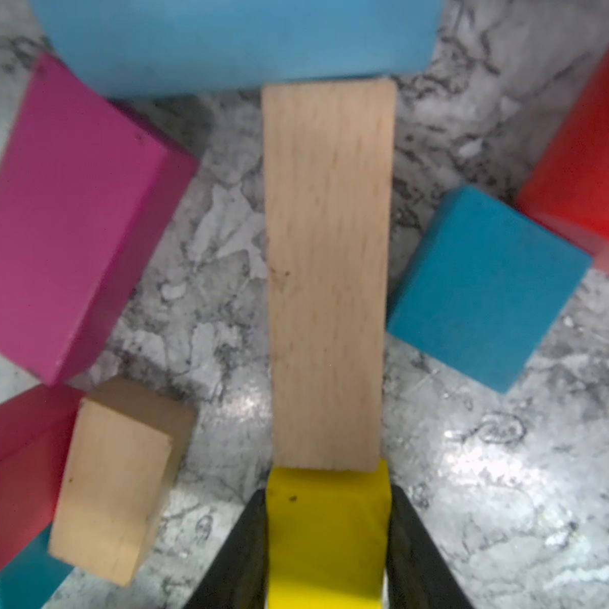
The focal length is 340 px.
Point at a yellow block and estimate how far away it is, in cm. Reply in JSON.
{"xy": [318, 525], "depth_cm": 7.8}
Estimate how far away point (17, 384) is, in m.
0.095
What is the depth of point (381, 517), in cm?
7.7
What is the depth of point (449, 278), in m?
0.061
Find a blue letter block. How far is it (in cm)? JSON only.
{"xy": [484, 290], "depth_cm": 6.1}
